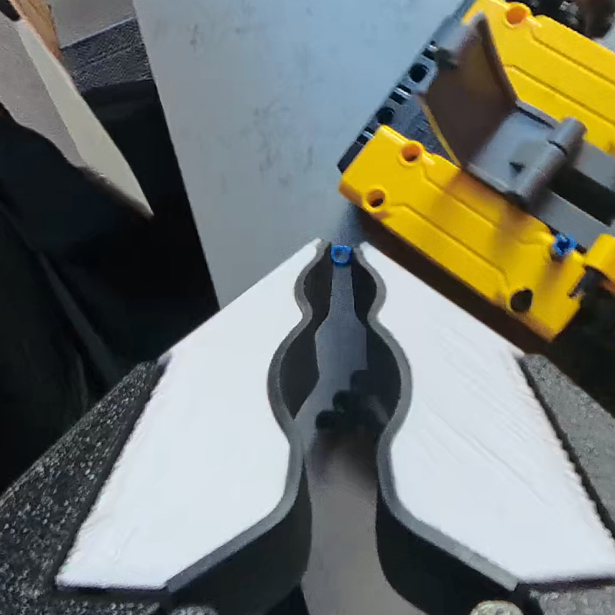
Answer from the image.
What's the camera depth reading for point (417, 580)? Measure in cm. Number only. -> 7.2
Is point (510, 301) out past 6 cm from the camera? True or false? -> true
How far off is point (538, 259) from whoever took this picture? Measure in cm. Number only. -> 14.6
So which is further, point (205, 436) or point (192, 234)? -> point (192, 234)
Say whether point (193, 301) is located less than 10 cm from the camera that shot this. True or false? -> false
Depth estimate for point (158, 439), please. Measure in cm. Number only. -> 8.3
Checking: how far is point (193, 301) from point (538, 259)? Measure in cm. Number only. -> 20.6
